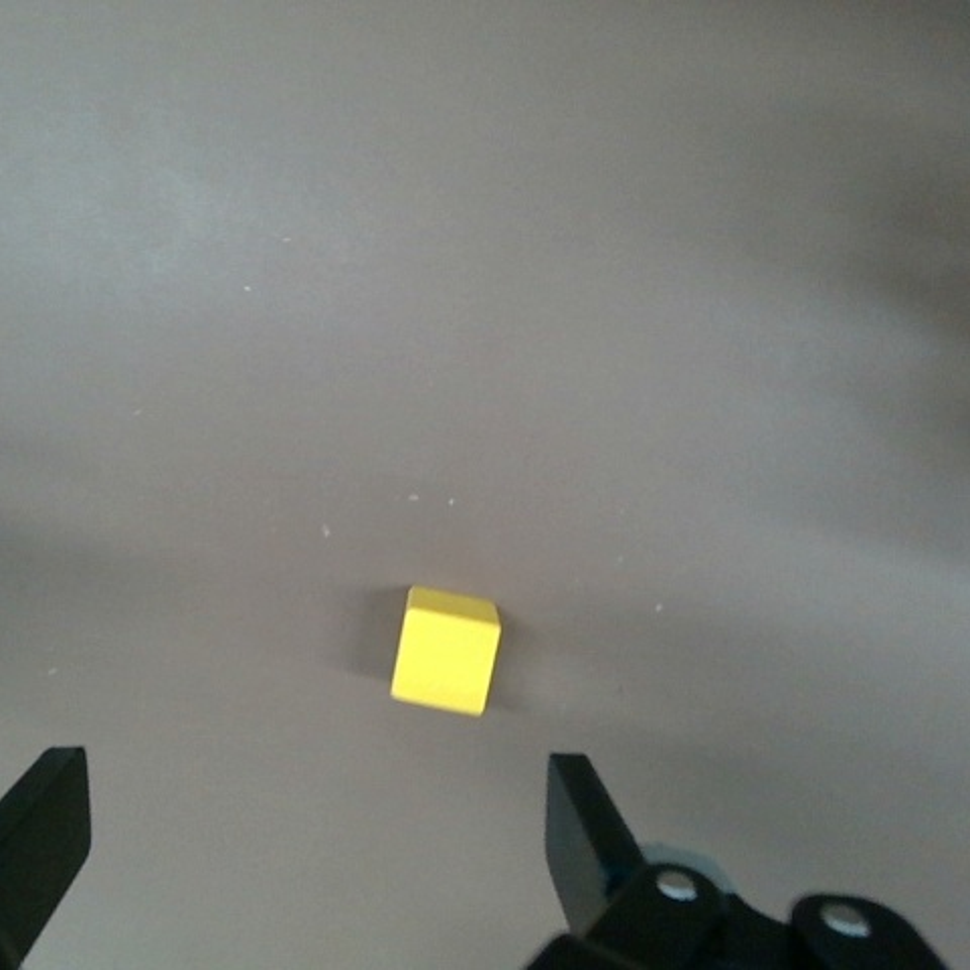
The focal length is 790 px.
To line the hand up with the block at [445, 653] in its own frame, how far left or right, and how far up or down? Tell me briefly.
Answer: Go 4.9 centimetres right and 5.4 centimetres down.
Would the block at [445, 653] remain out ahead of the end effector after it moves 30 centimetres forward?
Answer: no
